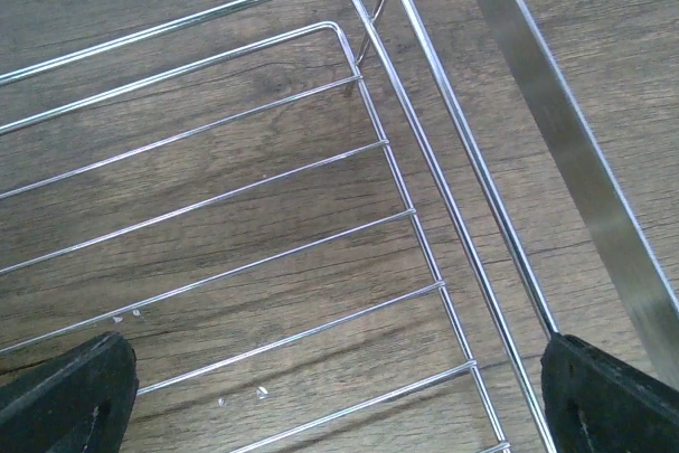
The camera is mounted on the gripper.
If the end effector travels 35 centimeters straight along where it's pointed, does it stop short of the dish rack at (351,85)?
no
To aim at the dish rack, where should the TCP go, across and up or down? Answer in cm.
right 0.6 centimeters; up 3.4 centimeters
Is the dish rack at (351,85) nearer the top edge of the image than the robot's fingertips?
yes
